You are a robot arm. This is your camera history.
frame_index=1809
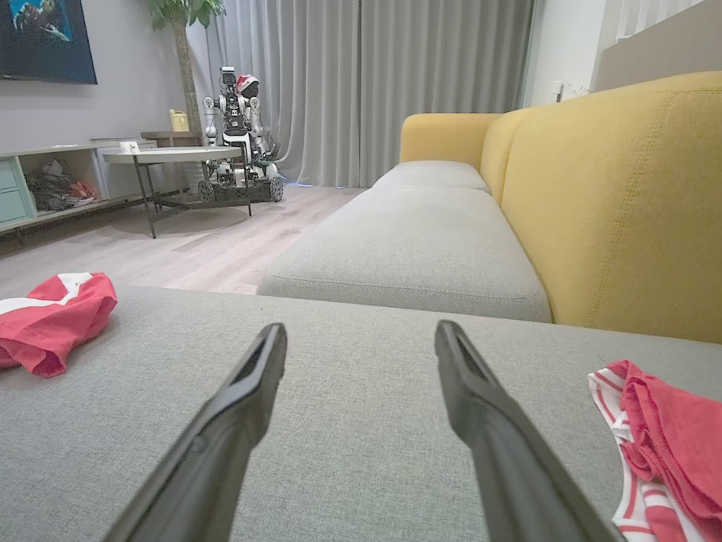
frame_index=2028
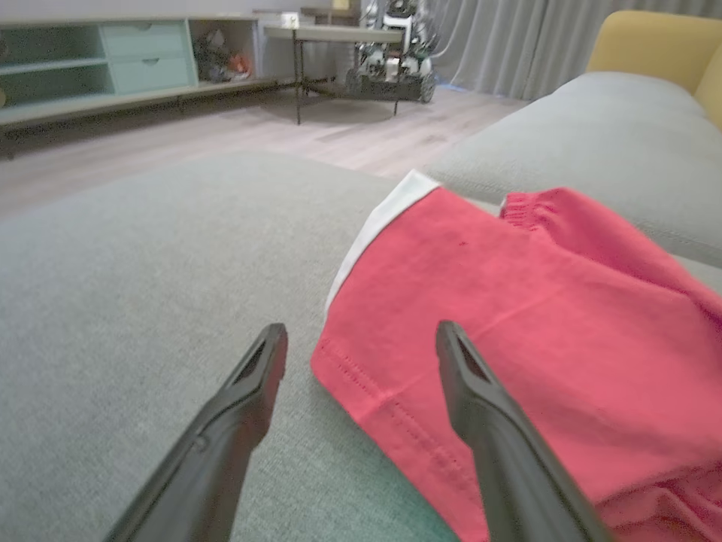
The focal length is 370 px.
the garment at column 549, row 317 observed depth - 0.17 metres
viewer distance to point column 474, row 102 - 3.12 metres
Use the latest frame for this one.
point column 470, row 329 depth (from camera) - 0.16 metres
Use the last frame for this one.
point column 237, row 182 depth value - 0.43 metres
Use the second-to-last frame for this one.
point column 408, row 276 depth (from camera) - 0.69 metres
